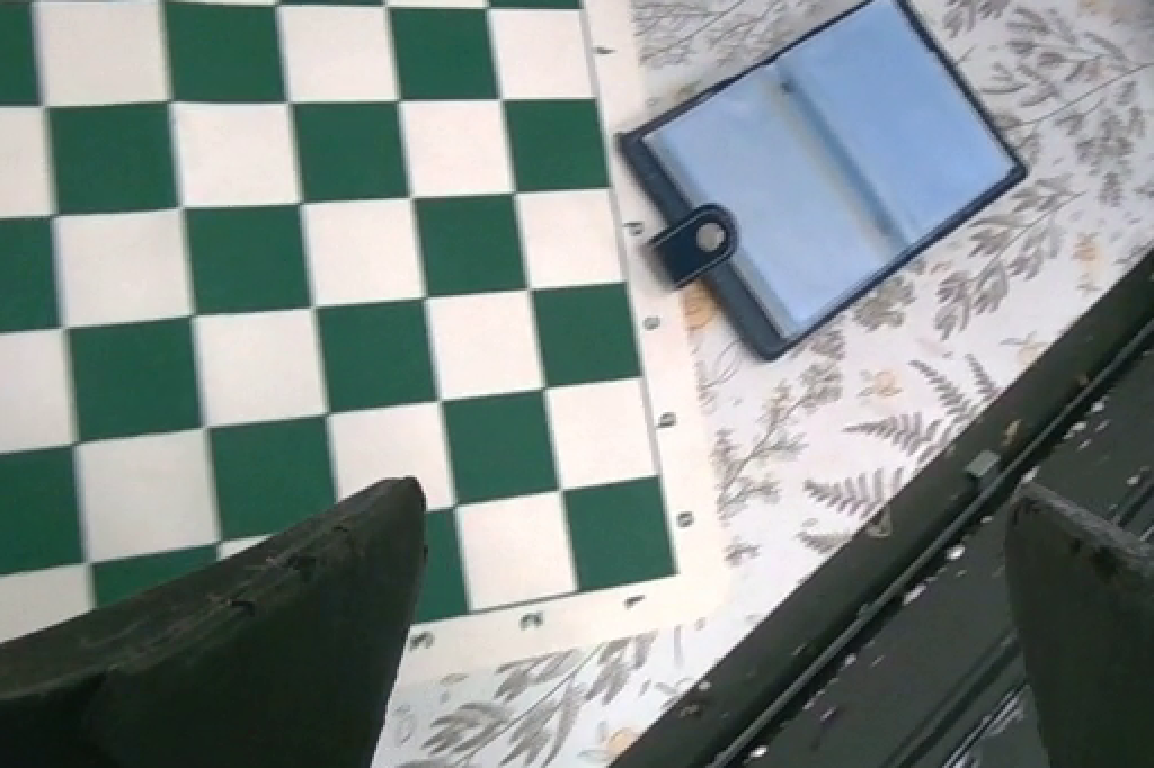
How wide should I open the fingers to get around the card holder (metres)? Use a full sentence.
=> The real-world width of the card holder is close to 0.101 m.
depth of the chessboard
Report lengths in metres. Use a full sentence.
=> The depth of the chessboard is 0.321 m.
Any idea how far the card holder at <832, 156> is from the chessboard at <208, 217> (metres)? Use a full sentence.
=> The direct distance between the card holder at <832, 156> and the chessboard at <208, 217> works out to 0.232 m.
